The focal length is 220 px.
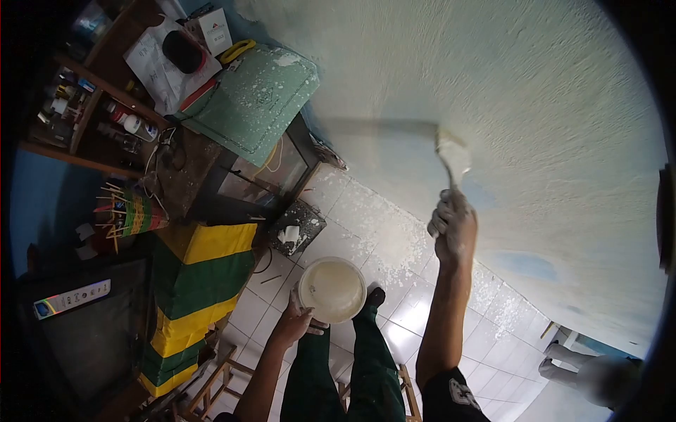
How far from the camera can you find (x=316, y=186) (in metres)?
1.10

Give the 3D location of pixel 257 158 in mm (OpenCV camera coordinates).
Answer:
(-154, -109, 361)

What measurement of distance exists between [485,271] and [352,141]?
1.08m

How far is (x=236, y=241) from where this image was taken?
617mm

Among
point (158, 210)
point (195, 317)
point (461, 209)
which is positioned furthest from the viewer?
point (195, 317)

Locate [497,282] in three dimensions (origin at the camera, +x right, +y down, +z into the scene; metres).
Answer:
(0.969, 0.401, 1.061)

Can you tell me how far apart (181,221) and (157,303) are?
0.32 meters

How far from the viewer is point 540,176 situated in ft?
0.80

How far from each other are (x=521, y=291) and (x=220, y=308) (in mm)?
1702

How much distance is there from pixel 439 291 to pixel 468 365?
1.39m

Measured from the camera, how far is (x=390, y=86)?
1.029 feet

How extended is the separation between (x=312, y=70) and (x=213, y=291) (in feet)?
2.27

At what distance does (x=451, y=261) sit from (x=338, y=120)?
47.3cm

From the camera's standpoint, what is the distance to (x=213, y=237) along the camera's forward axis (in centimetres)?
48.0

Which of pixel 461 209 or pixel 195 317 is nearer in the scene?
pixel 461 209

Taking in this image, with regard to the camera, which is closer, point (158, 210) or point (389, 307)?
point (158, 210)

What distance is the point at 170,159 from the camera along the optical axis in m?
0.33

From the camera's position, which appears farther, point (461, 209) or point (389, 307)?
point (389, 307)

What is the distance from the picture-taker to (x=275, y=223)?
2.877 feet

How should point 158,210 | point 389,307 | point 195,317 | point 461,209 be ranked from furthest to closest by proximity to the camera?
1. point 389,307
2. point 195,317
3. point 158,210
4. point 461,209

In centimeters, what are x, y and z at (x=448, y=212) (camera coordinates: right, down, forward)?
(14.4, -1.0, 27.2)

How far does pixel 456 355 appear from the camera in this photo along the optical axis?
276mm

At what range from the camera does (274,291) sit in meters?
1.08
